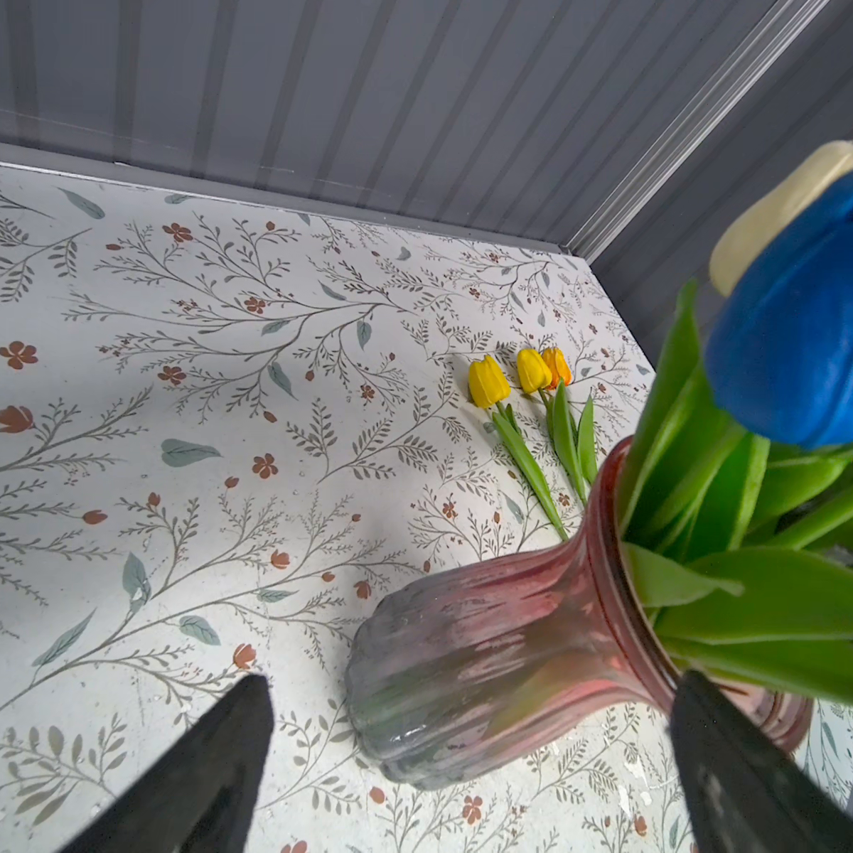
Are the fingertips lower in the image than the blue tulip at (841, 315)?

yes

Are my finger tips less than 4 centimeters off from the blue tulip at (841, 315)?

no

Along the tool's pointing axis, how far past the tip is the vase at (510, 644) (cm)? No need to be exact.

7 centimeters

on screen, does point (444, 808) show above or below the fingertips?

below

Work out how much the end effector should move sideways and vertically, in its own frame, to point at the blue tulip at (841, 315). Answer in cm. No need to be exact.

6 centimeters to the right, 7 centimeters up

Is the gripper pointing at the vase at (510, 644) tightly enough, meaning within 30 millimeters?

no

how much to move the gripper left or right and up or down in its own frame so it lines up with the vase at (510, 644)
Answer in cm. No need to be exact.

2 centimeters to the right, 7 centimeters down

